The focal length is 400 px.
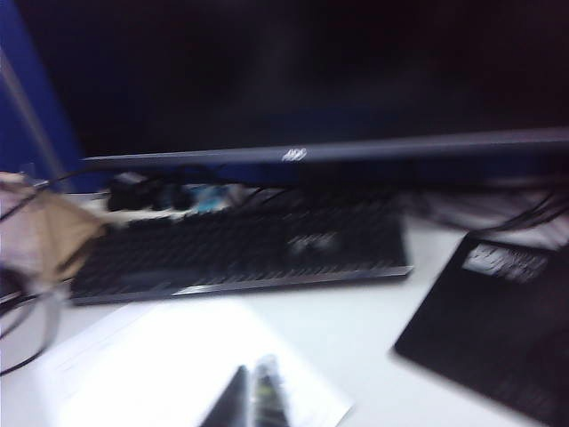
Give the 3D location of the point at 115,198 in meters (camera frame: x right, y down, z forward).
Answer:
(-0.277, -0.021, 0.645)

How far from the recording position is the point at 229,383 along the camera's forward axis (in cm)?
39.6

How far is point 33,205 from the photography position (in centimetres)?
54.0

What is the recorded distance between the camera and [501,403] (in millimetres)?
337

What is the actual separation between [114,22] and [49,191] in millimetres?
257

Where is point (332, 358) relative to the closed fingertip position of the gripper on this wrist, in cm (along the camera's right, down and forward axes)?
(5.2, 10.7, 30.4)

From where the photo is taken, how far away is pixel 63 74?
1.560ft

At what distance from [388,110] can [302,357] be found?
267 millimetres

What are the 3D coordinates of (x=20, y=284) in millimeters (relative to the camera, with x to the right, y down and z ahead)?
(-372, 100, 563)

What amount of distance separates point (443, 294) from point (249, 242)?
234 millimetres

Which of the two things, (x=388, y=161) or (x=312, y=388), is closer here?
(x=312, y=388)

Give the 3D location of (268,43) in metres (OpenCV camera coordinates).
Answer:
(-0.021, -0.169, 0.405)

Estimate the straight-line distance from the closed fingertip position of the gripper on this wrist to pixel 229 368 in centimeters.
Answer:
34.0

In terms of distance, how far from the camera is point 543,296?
0.414 m

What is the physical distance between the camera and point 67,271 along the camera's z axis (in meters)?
0.575

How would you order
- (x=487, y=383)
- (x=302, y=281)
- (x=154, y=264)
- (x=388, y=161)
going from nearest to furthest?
1. (x=487, y=383)
2. (x=302, y=281)
3. (x=154, y=264)
4. (x=388, y=161)

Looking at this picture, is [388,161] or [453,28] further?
[388,161]

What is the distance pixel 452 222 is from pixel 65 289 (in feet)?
1.749

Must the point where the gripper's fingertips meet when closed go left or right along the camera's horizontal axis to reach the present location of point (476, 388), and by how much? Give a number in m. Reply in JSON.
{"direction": "right", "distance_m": 0.170}

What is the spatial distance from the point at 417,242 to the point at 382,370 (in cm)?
19.4

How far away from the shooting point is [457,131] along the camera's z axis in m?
0.421

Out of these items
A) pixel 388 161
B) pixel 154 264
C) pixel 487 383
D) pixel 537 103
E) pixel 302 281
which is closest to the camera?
pixel 487 383

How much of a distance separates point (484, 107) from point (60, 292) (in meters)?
0.571

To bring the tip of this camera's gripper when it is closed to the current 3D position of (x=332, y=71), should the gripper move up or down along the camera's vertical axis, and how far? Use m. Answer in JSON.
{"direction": "up", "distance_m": 0.179}

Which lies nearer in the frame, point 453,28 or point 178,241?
point 453,28

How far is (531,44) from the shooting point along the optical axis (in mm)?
360

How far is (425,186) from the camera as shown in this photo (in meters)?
0.596
